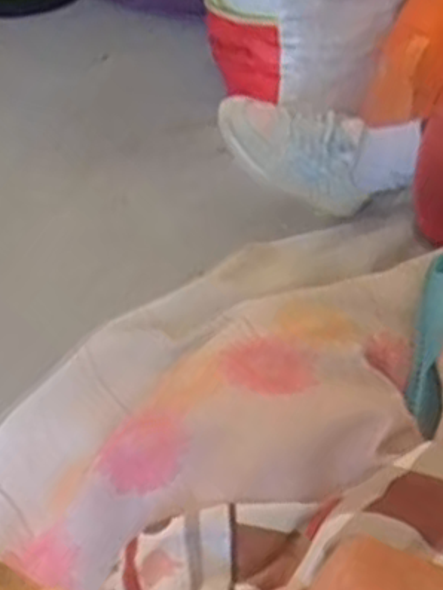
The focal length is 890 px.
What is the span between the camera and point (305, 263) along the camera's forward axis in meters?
1.086

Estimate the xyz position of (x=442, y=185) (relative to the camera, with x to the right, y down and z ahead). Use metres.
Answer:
(0.290, -0.145, 1.150)

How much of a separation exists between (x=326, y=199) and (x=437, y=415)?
336 millimetres

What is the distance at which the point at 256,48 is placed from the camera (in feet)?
4.151

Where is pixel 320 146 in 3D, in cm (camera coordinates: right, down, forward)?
(12.0, -18.0, 106.1)

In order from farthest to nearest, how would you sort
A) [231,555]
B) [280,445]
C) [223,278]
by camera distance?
1. [223,278]
2. [280,445]
3. [231,555]

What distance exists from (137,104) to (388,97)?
397 mm

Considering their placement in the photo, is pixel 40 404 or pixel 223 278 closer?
pixel 40 404

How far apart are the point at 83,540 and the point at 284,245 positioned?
0.435 m

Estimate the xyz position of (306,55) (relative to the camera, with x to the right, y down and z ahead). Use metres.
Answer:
(0.119, -0.334, 1.215)

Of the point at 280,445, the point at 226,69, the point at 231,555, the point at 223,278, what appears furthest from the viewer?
the point at 226,69

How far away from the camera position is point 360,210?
1.085 metres

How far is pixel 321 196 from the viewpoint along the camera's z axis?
1.087 m

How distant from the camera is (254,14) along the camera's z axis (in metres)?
1.215

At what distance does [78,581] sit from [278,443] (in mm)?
215

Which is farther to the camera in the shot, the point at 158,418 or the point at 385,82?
the point at 385,82

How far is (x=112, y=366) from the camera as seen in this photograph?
931mm

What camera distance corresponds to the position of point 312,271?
108.5 cm

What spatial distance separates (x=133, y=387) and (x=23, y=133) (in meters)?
0.639

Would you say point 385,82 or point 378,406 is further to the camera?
point 385,82

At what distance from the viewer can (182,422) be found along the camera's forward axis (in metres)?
0.798

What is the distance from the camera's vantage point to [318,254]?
1.090 metres

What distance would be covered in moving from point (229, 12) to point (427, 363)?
2.049 feet
